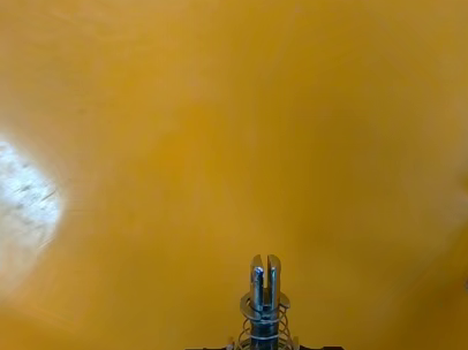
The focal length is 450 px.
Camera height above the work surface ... 11 centimetres
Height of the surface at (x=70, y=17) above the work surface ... 0 centimetres
